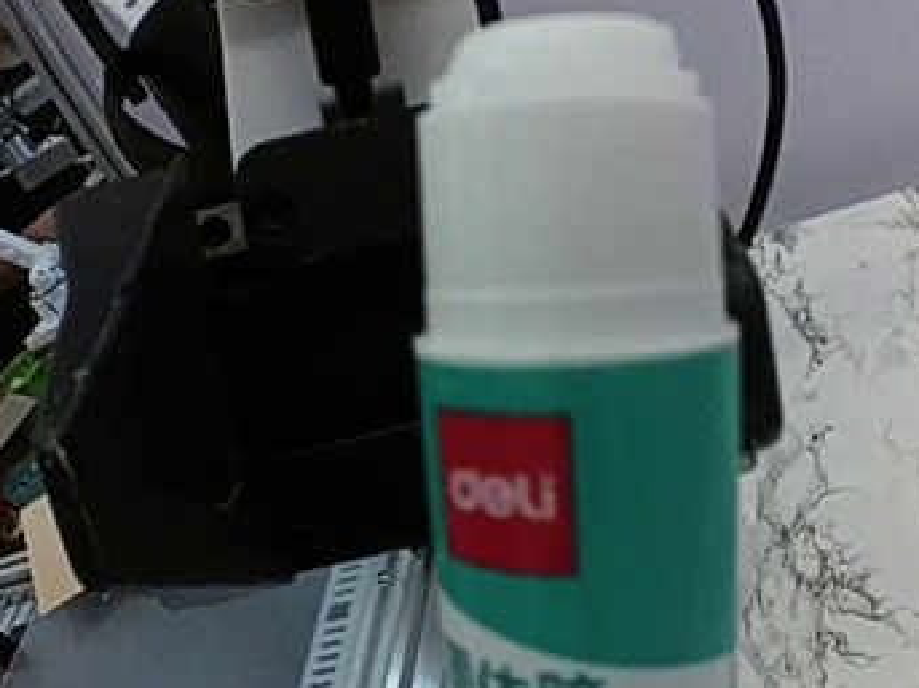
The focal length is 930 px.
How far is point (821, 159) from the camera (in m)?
0.764
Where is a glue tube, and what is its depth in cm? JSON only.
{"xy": [577, 349], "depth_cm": 4.7}
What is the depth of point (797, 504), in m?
0.515
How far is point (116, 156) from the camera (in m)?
0.738
